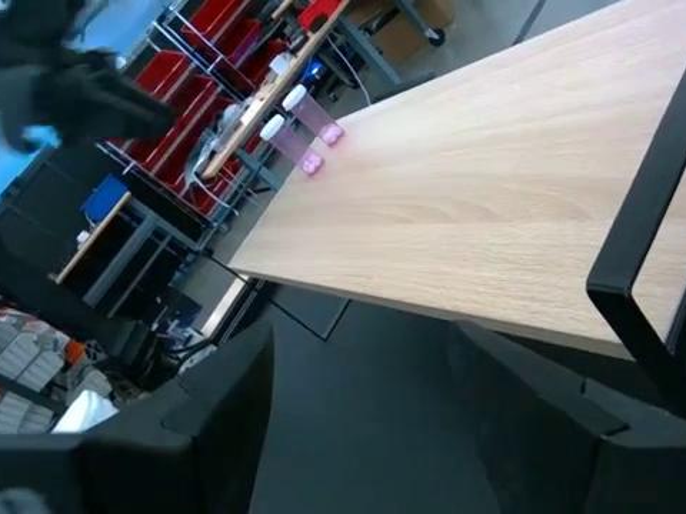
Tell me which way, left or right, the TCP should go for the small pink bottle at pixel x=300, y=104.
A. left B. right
A

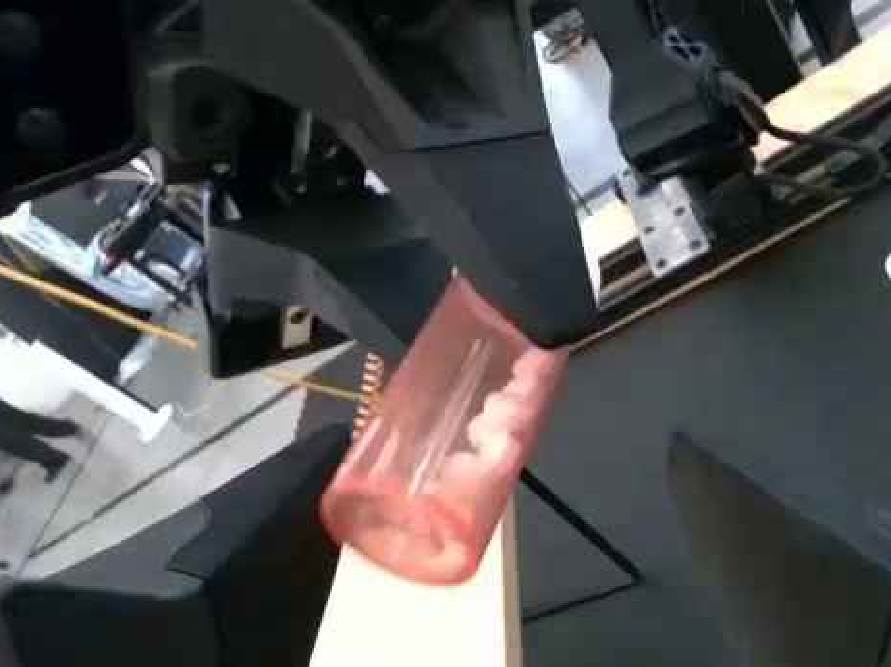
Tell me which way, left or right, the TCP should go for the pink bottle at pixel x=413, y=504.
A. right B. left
B

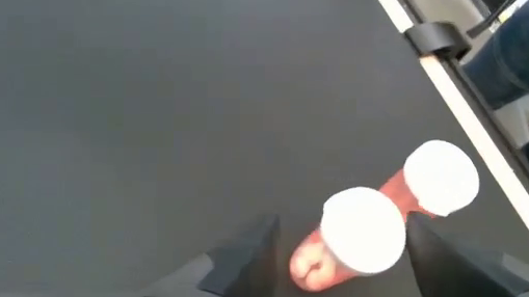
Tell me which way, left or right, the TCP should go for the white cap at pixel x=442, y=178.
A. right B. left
A

